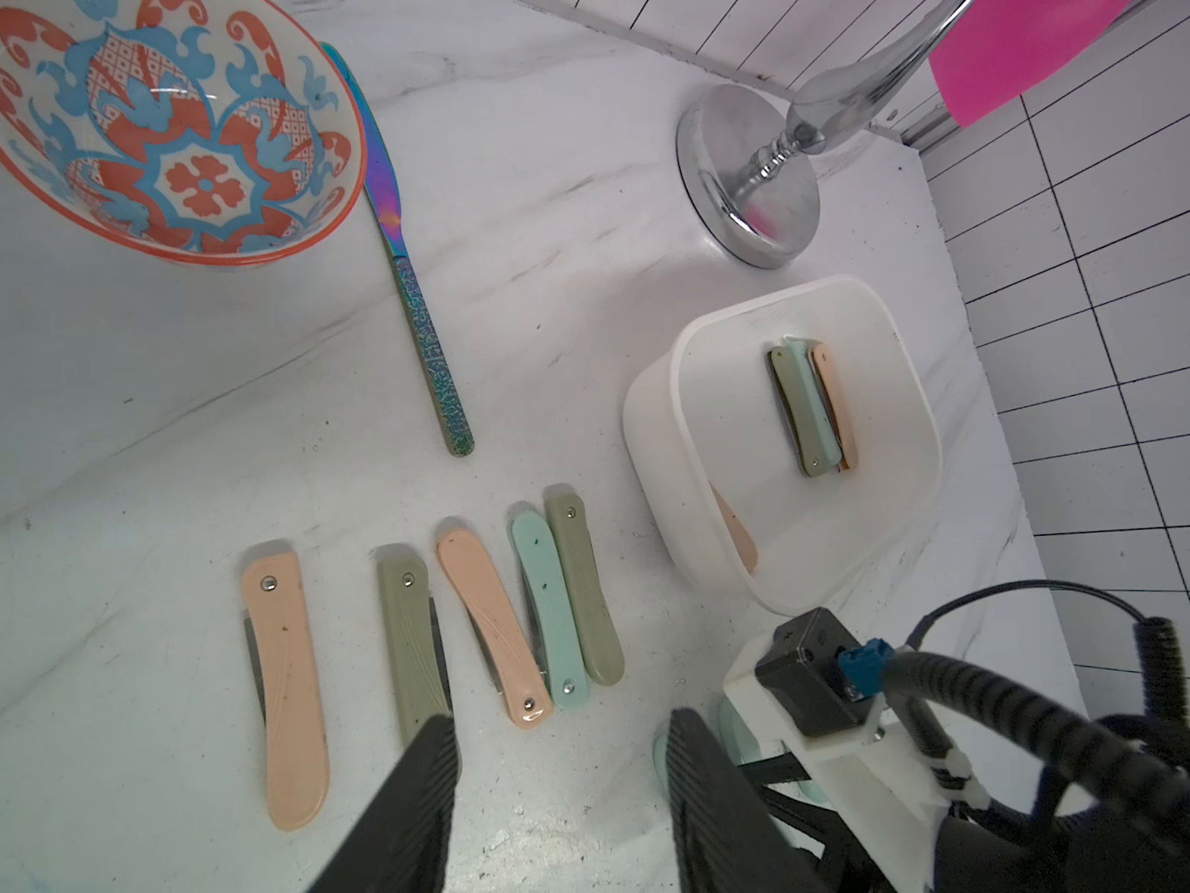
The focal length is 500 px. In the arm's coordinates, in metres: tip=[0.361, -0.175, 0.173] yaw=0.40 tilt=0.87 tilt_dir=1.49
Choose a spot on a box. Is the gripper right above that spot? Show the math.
Box: pixel (735, 432)
Going straight down, the gripper lands at: (544, 732)
Gap right in the image: about 0.241 m
Gap up in the image: about 0.134 m
Image right, in the arm's axes = (cos(yaw), sin(yaw)) = (cos(0.40), sin(0.40)) = (0.921, 0.389)
Image up, in the arm's axes = (-sin(yaw), cos(yaw)) = (-0.389, 0.921)
Move = gap right * image right + gap up * image up = 0.241 * (0.921, 0.389) + 0.134 * (-0.389, 0.921) = (0.170, 0.217) m
New position = tip + move = (0.361, -0.175) + (0.170, 0.217) = (0.531, 0.042) m
Distance to move = sqrt(0.170^2 + 0.217^2) = 0.276 m
Lined up (within 0.02 m)? 0.276 >= 0.02, so no
